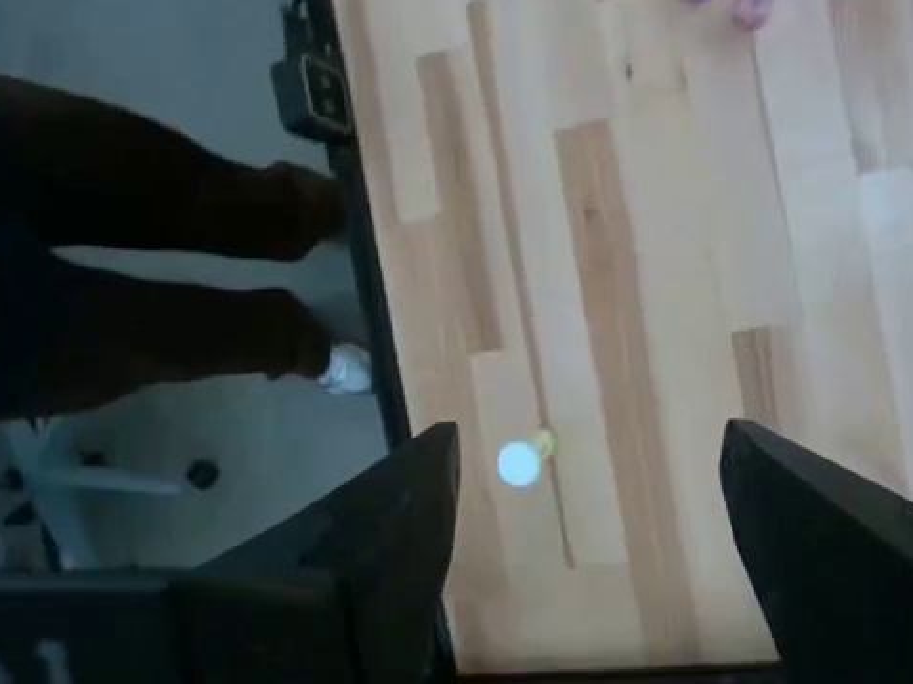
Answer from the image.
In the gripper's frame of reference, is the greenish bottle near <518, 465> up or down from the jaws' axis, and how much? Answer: down: 0.143 m
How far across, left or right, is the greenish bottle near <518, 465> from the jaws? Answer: left: 0.020 m
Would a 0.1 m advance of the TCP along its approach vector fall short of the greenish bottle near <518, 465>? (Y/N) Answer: Y
